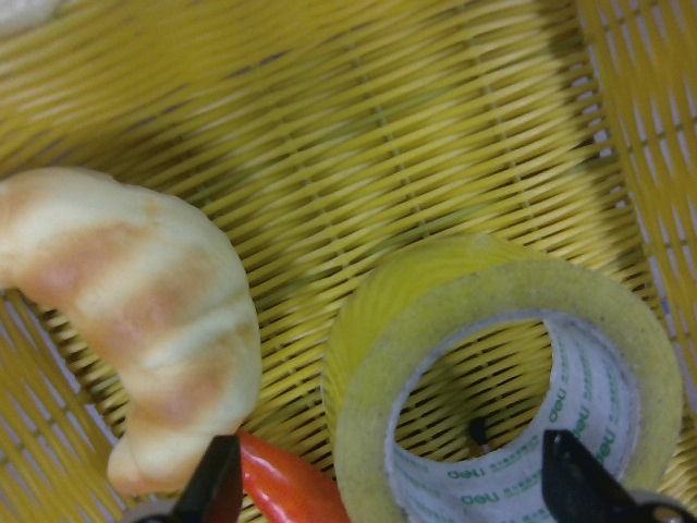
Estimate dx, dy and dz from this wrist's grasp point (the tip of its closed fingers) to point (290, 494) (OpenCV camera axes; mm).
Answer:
(-33, 22, 14)

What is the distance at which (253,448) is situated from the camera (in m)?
0.177

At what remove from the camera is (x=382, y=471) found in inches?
5.82

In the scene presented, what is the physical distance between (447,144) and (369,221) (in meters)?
0.038

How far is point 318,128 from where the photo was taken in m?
0.170

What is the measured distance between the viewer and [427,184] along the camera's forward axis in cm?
18.0

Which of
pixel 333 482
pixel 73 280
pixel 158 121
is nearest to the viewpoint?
pixel 73 280

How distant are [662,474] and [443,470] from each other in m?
0.074

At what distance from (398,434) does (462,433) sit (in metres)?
0.027

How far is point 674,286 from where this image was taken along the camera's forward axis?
198 millimetres

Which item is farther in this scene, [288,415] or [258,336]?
[288,415]

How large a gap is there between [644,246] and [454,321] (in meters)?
0.107

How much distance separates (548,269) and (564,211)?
5.8 centimetres

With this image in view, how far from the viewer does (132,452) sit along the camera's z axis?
0.162 metres

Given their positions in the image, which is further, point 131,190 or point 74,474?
point 74,474

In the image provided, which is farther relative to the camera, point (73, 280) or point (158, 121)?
point (158, 121)

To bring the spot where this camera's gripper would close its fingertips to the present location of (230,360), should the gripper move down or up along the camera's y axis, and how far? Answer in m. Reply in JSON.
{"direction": "up", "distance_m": 0.029}

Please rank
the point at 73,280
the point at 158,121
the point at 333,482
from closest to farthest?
the point at 73,280
the point at 158,121
the point at 333,482

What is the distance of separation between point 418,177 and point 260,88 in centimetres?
6.2

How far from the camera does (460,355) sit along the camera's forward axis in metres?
0.198

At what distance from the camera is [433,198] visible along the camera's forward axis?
0.183m

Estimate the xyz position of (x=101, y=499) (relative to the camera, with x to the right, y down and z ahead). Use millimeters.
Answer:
(-86, 81, 174)

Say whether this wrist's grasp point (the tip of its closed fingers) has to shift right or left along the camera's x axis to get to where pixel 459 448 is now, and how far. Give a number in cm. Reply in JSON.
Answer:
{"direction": "right", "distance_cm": 3.3}

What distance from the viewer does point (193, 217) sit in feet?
0.487

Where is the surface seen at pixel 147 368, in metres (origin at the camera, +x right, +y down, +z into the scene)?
(-0.057, 0.029, 0.141)

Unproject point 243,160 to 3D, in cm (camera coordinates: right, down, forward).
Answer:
(-3.5, -3.4, 16.8)

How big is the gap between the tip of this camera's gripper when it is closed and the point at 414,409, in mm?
41
